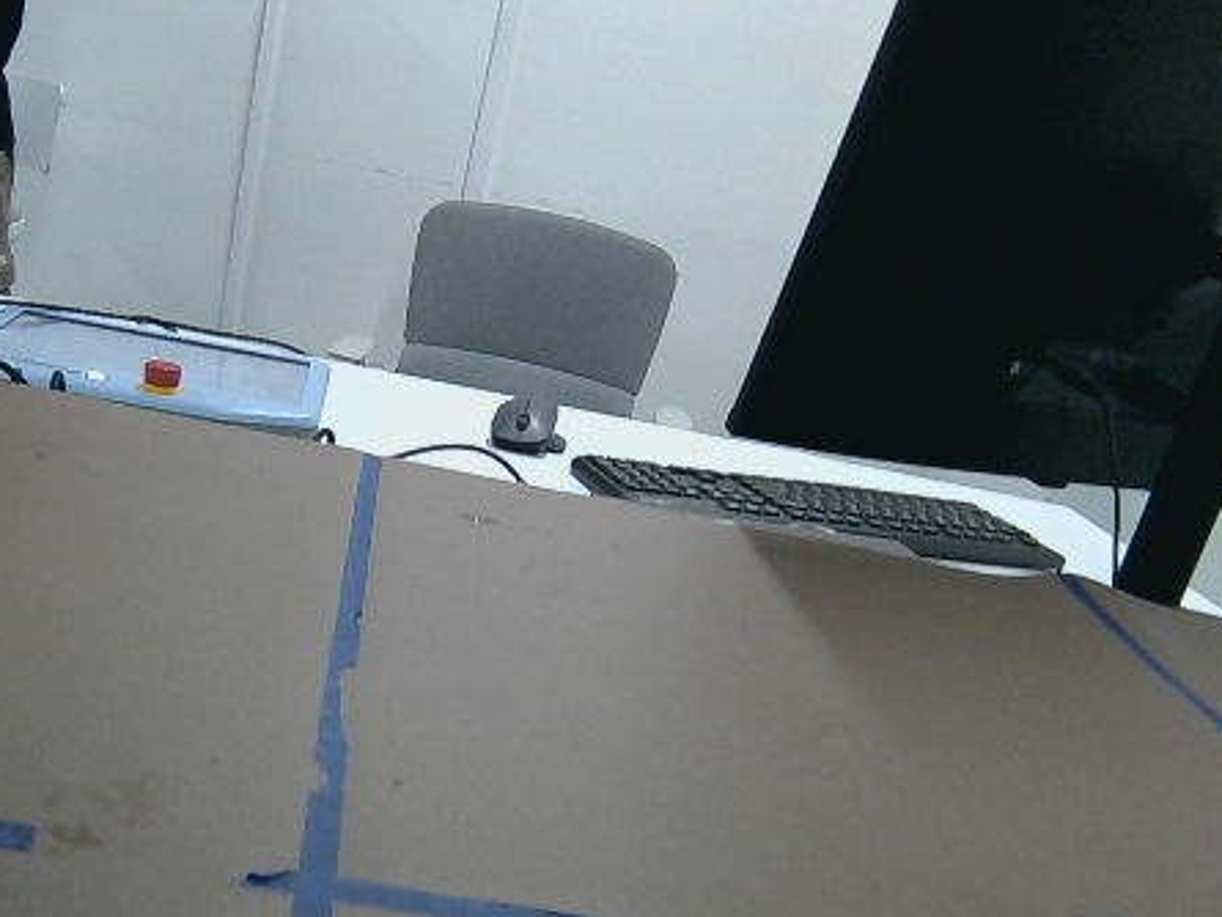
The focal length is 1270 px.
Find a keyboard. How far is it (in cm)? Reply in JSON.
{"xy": [811, 512], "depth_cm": 109.8}
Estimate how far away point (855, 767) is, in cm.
45.8
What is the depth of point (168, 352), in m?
1.10
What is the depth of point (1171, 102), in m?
0.71
